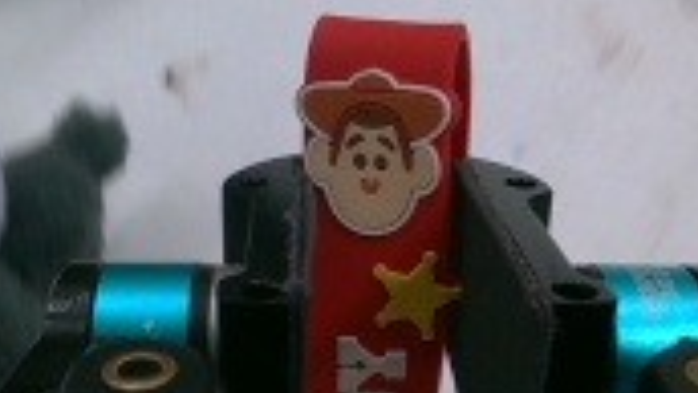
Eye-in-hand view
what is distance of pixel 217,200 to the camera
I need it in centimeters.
It's 20.5 centimeters away.

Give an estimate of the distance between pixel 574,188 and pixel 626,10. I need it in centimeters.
I get 6.0 centimeters.

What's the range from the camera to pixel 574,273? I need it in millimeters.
That's 81 millimeters.

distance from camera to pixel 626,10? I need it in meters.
Roughly 0.247 meters.

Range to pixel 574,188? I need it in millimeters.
222 millimeters or so.

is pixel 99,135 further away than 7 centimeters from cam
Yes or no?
yes

